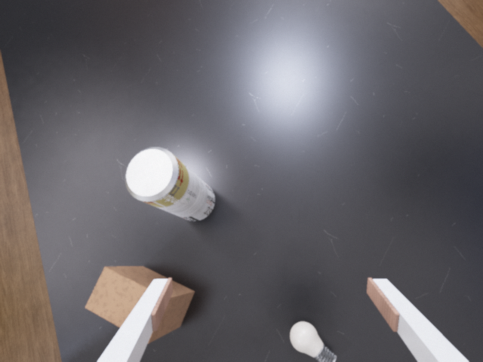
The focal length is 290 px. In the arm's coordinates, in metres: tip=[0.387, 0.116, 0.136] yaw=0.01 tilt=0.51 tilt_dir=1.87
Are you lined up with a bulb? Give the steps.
Bulb: at (310, 342)
Where the gripper would land: (286, 272)
Error right in the picture ≈ 0.022 m
Error up in the picture ≈ -0.068 m
Picture right, in the arm's axes = (cos(yaw), sin(yaw)) = (cos(0.01), sin(0.01)) = (1.000, 0.010)
Picture up, in the arm's axes = (-sin(yaw), cos(yaw)) = (-0.010, 1.000)
Move = error right × picture right + error up × picture up = 0.022 × (1.000, 0.010) + (-0.068) × (-0.010, 1.000) = (0.023, -0.068) m
Target = tip + move = (0.387, 0.116) + (0.023, -0.068) = (0.410, 0.048) m
Distance to move = √(0.023² + (-0.068)²) = 0.072 m
Lined up (within 0.02 m)? 0.072 ≥ 0.02, so no
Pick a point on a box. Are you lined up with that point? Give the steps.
Box: at (127, 292)
Where the gripper would land: (286, 272)
Error right in the picture ≈ -0.156 m
Error up in the picture ≈ -0.018 m
Picture right, in the arm's axes = (cos(yaw), sin(yaw)) = (cos(0.01), sin(0.01)) = (1.000, 0.010)
Picture up, in the arm's axes = (-sin(yaw), cos(yaw)) = (-0.010, 1.000)
Move = error right × picture right + error up × picture up = -0.156 × (1.000, 0.010) + (-0.018) × (-0.010, 1.000) = (-0.156, -0.020) m
Target = tip + move = (0.387, 0.116) + (-0.156, -0.020) = (0.231, 0.096) m
Distance to move = √((-0.156)² + (-0.020)²) = 0.157 m
Lined up (within 0.02 m)? 0.157 ≥ 0.02, so no
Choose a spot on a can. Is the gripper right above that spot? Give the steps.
Can: at (168, 185)
Where the gripper would land: (286, 272)
Error right in the picture ≈ -0.096 m
Error up in the picture ≈ 0.077 m
Picture right, in the arm's axes = (cos(yaw), sin(yaw)) = (cos(0.01), sin(0.01)) = (1.000, 0.010)
Picture up, in the arm's axes = (-sin(yaw), cos(yaw)) = (-0.010, 1.000)
Move = error right × picture right + error up × picture up = -0.096 × (1.000, 0.010) + 0.077 × (-0.010, 1.000) = (-0.097, 0.076) m
Target = tip + move = (0.387, 0.116) + (-0.097, 0.076) = (0.290, 0.192) m
Distance to move = √((-0.097)² + 0.076²) = 0.123 m
Lined up (within 0.02 m)? 0.123 ≥ 0.02, so no
